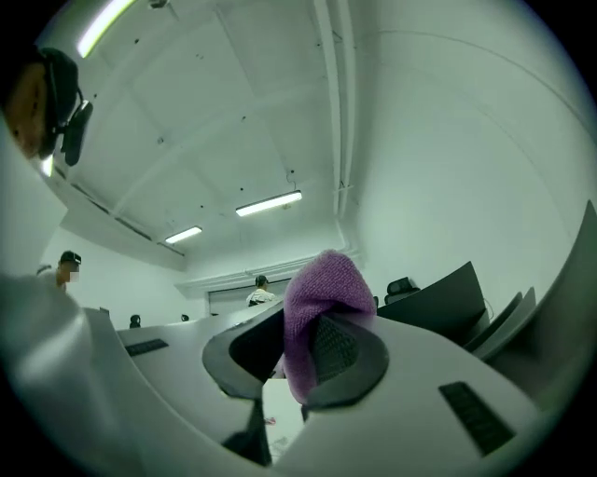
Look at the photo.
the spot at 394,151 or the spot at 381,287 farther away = spot at 381,287
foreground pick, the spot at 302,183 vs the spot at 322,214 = spot at 302,183
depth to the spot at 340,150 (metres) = 1.65
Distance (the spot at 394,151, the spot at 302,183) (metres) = 1.94
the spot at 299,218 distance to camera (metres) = 3.93
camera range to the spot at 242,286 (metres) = 3.93
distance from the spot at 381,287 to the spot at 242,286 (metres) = 3.68
